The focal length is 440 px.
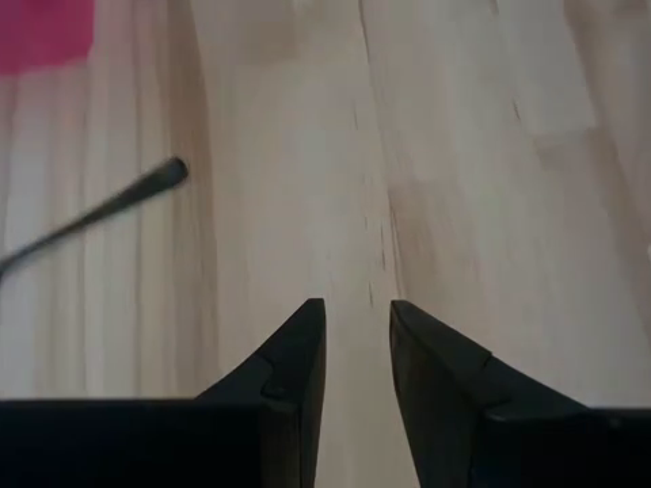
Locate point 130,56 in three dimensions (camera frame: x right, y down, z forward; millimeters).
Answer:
(-140, -135, 316)

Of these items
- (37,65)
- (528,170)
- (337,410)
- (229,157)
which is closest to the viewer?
(337,410)

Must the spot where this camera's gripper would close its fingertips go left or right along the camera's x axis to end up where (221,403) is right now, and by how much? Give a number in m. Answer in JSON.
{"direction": "left", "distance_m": 0.020}

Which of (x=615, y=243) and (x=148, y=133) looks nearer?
(x=615, y=243)

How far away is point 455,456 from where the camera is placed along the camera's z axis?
69 millimetres

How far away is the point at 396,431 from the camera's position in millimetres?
235

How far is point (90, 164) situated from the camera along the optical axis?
0.976ft

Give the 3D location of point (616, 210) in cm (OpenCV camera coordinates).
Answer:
(17.0, -1.9, 25.3)

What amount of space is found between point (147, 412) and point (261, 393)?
1.10 inches

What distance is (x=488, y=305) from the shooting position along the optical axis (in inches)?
9.73

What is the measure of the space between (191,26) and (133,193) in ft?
0.428

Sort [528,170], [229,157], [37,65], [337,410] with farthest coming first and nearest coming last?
1. [37,65]
2. [229,157]
3. [528,170]
4. [337,410]

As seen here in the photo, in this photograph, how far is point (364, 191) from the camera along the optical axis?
0.892ft

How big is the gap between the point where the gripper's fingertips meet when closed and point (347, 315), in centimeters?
14.6

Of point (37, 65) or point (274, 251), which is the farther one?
point (37, 65)

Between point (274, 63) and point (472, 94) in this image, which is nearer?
point (472, 94)

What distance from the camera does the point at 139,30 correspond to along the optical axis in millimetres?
321

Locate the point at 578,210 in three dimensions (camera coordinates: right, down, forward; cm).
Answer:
(14.8, -2.0, 25.5)

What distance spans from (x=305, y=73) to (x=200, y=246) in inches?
5.31

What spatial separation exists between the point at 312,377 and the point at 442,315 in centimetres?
19.4

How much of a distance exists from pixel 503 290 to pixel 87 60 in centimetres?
32.6

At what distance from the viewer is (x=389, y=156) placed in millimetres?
276

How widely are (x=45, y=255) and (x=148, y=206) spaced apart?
2.92 inches

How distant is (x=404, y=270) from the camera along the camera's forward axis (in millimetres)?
257

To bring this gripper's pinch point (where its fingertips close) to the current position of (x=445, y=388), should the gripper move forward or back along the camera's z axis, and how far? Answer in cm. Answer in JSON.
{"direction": "back", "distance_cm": 3.7}

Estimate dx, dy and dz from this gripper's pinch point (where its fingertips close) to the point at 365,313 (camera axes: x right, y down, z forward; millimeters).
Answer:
(12, 20, 144)

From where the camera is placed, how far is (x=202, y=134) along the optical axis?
0.294 meters
